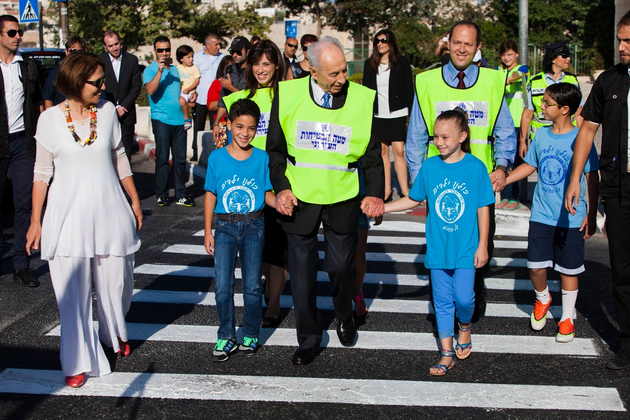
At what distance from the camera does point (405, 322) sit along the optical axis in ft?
19.9

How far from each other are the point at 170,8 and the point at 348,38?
13616mm

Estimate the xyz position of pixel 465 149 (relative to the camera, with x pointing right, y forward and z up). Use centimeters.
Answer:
(100, 517, 40)

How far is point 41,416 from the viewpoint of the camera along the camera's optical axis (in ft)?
14.2

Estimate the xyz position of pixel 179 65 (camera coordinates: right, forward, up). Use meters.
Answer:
(-2.35, 13.49, 2.49)

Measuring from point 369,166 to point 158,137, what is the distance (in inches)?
253

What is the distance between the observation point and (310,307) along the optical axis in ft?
16.8

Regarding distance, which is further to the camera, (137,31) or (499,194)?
(137,31)

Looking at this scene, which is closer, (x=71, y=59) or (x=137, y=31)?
(x=71, y=59)

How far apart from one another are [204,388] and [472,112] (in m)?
2.69

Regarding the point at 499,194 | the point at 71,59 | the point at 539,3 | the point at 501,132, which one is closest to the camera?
the point at 71,59

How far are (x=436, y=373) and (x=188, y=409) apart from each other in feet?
5.16

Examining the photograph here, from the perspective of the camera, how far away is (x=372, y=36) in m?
38.0

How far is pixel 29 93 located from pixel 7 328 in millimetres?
2436

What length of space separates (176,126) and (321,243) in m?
3.19

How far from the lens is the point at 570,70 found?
21.7 meters

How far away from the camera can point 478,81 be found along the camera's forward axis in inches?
220

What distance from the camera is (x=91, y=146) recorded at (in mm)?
4809

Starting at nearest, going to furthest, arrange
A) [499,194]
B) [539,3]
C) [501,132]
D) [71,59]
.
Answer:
[71,59] → [501,132] → [499,194] → [539,3]

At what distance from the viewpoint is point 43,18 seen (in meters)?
31.3

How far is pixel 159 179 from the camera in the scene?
35.7 ft

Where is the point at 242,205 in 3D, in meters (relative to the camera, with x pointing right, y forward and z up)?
(-0.47, 5.13, 0.03)

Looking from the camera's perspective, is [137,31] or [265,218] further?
[137,31]
